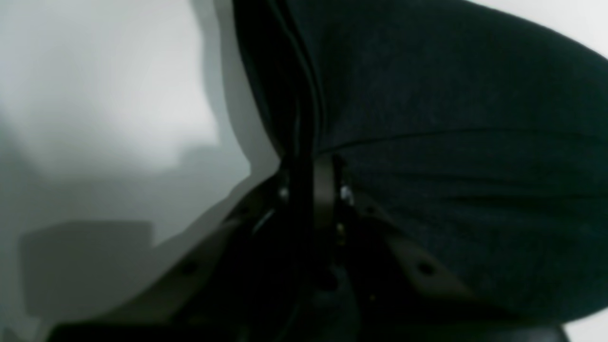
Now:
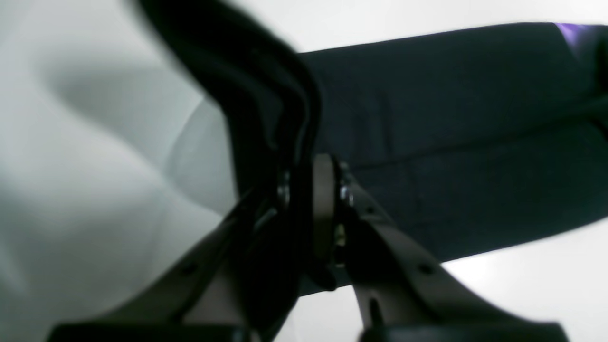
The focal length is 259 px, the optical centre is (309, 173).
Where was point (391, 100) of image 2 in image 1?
[585, 119]
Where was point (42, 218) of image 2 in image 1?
[64, 137]
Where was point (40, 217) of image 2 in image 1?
[61, 135]
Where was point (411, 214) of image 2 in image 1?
[569, 266]
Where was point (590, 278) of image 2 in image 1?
out of view
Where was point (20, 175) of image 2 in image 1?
[34, 53]
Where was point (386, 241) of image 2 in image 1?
on the gripper
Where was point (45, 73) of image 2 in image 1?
out of view
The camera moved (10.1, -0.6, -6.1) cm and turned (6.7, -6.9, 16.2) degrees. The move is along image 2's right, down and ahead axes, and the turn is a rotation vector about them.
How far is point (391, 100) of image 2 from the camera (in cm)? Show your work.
In image 1: (585, 119)
Lens distortion: too large to triangulate
Depth by eye ≈ 19.1 cm
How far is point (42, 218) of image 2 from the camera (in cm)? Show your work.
In image 1: (64, 137)
Lens distortion: small
With the camera's turn undone = (64, 137) rotated by (-6.7, 6.9, -16.2) degrees = (120, 228)
Shift in x = 120 - 42 = 78 px
Pixels from centre = 120 - 309 = -189 px
Depth = (focal length * move right - pixels from centre * move ahead) / shift = (259 * 10.1 - (-189) * (-6.1)) / 78 = (2615.9 - 1152.9) / 78 = 1463 / 78 = 18.8 cm
